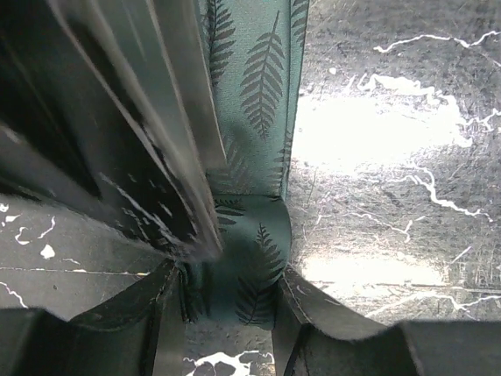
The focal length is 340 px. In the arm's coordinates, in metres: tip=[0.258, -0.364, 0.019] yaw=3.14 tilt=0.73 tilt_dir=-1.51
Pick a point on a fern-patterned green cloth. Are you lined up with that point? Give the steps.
Fern-patterned green cloth: at (255, 39)
Where the gripper would land if lowered straight down: (231, 257)
Gap right in the image ≈ 0.008 m
Gap up in the image ≈ 0.089 m
Image right, in the arm's axes = (cos(yaw), sin(yaw)) = (cos(3.14), sin(3.14)) = (-1.000, 0.002)
Image up, in the arm's axes = (-sin(yaw), cos(yaw)) = (-0.002, -1.000)
Move = gap right × image right + gap up × image up = 0.008 × (-1.000, 0.002) + 0.089 × (-0.002, -1.000) = (-0.008, -0.089) m
Goal = tip + move = (0.258, -0.364) + (-0.008, -0.089) = (0.250, -0.453) m
Length of the move = √((-0.008)² + (-0.089)²) = 0.089 m
Lined up (within 0.02 m)? 0.089 ≥ 0.02, so no
